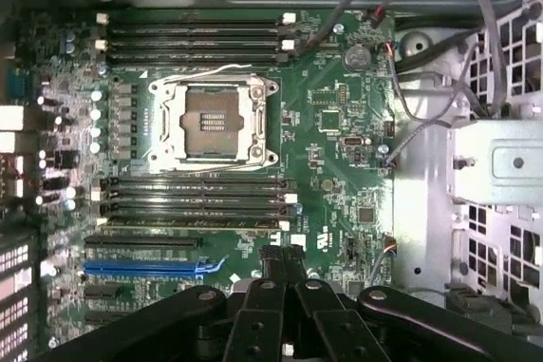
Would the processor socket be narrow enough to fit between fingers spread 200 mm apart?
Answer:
Yep
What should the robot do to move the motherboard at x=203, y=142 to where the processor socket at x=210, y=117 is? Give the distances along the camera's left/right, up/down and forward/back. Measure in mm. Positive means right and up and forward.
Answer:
(5, 20, 0)
